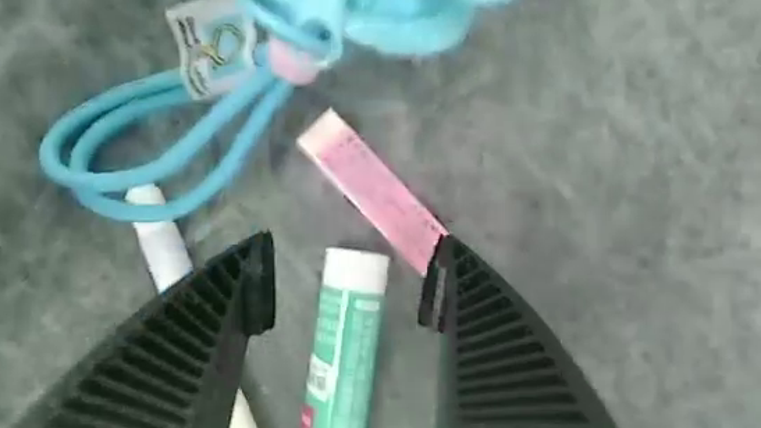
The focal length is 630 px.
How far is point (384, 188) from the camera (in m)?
0.20
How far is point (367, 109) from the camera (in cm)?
21.1
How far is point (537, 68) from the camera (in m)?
0.22
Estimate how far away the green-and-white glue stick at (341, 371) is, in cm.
19.4
